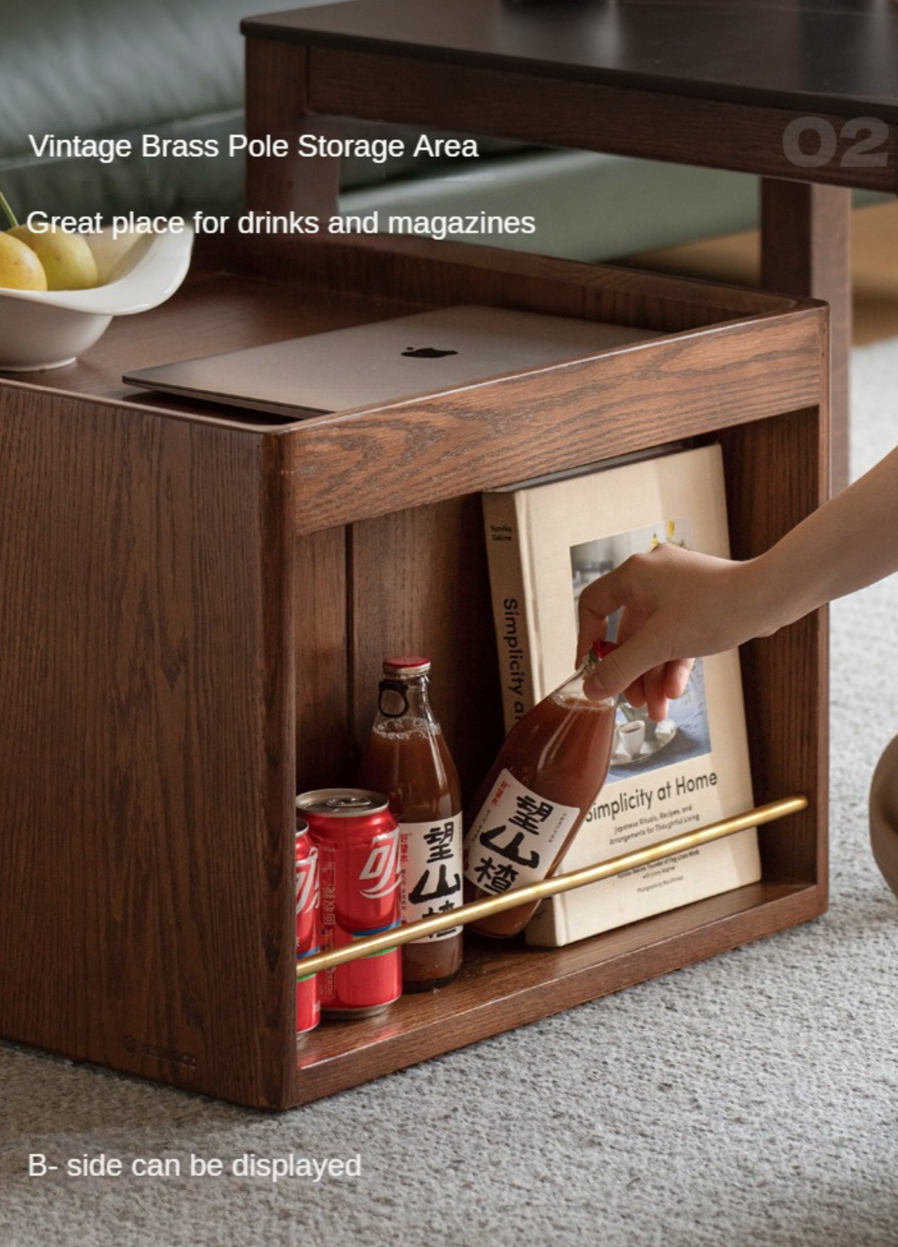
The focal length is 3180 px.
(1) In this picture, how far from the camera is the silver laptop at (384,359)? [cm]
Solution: 174.0
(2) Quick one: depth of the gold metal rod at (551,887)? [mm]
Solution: 1752
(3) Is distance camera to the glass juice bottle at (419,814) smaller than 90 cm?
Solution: no
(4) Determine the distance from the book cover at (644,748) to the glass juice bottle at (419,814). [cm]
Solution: 17.8
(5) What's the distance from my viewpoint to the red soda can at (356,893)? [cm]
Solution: 168.5
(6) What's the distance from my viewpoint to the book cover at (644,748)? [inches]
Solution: 72.3
